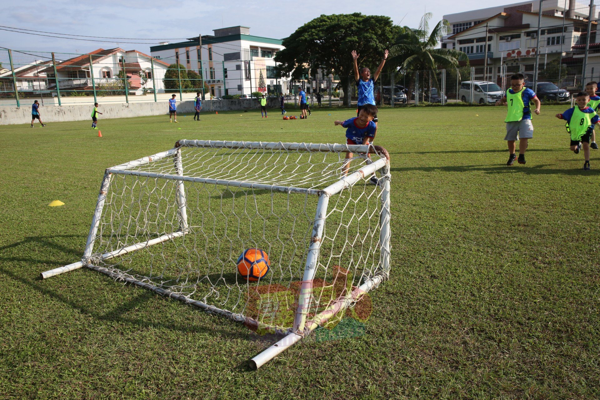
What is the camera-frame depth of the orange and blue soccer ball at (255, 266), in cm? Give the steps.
Opposite edges: (252, 247), (252, 281)
True size across the line of sight ≈ 26.4 cm
Size in the image = 281 − 247 = 34 px
Focal length ≈ 410 px
Depth = focal length × true size ÷ size in the image = 410 × 26.4 ÷ 34 = 318.4 cm
